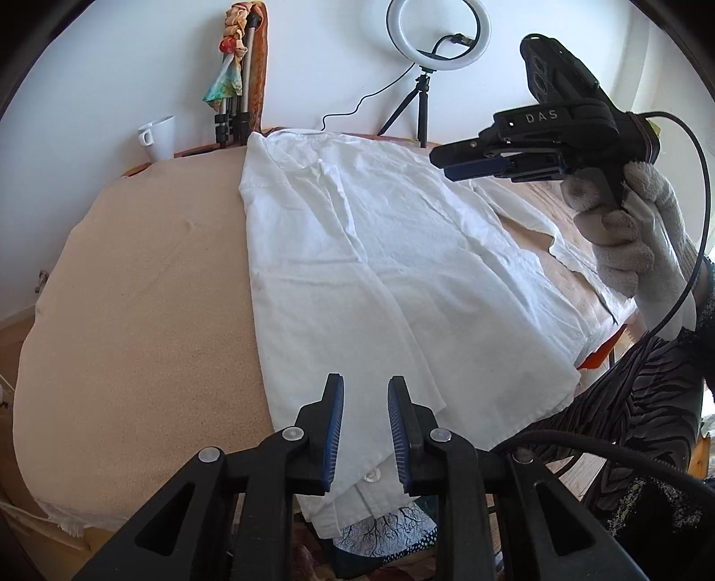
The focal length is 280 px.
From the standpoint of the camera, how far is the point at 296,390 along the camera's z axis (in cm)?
15.9

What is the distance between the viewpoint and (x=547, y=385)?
15.5 centimetres

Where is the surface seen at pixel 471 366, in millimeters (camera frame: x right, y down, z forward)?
(76, 41, 176)

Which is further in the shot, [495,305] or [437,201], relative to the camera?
[437,201]

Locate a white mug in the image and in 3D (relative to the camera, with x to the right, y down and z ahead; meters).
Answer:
(159, 136), at (-0.395, -0.336, 0.349)

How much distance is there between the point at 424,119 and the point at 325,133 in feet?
0.793

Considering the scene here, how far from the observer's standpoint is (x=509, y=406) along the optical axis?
0.158m

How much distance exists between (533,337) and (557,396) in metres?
0.049

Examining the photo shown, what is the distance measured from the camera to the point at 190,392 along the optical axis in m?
0.154

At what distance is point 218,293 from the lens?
210 mm

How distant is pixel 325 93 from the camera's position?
48.8 cm

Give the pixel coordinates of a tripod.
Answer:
[437, 40]

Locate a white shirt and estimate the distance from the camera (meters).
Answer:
(380, 268), 0.245 meters

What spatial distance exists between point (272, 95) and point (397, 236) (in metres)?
0.484

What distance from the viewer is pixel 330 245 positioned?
248 millimetres

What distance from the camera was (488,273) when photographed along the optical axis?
244mm

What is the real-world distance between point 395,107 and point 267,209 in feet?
1.752

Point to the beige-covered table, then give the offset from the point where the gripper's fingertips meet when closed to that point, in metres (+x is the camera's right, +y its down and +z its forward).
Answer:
(134, 290), offset (-0.216, -0.051, 0.066)

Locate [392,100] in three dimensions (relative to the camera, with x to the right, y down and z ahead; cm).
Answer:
(7.9, -52.0, 54.7)

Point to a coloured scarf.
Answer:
(232, 80)

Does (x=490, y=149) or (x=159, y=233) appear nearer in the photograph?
(x=490, y=149)

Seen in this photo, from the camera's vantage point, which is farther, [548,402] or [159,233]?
[159,233]
